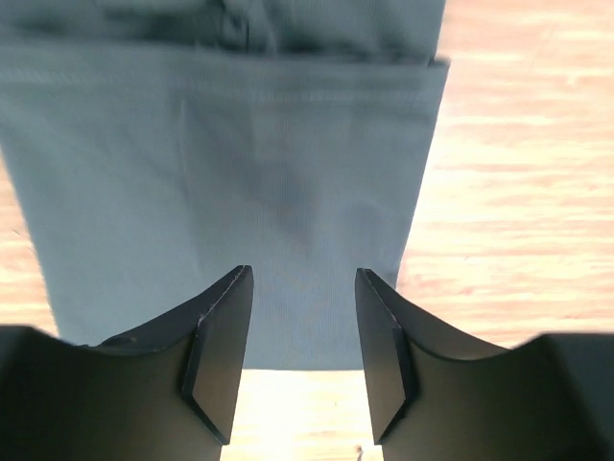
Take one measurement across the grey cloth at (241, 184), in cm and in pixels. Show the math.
Actual span ≈ 20.5 cm
Edge pixels: (14, 184), (419, 184)
Span in the image = 419 - 14 = 405 px
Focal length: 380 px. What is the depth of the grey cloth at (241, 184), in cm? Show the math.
Depth = focal length · actual span / span in the image = 380 · 20.5 / 405 = 19.2 cm
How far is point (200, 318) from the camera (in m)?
0.090
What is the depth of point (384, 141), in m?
0.187
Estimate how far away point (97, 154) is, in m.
0.180
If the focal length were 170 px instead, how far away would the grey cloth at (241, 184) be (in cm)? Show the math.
Depth = focal length · actual span / span in the image = 170 · 20.5 / 405 = 8.6 cm
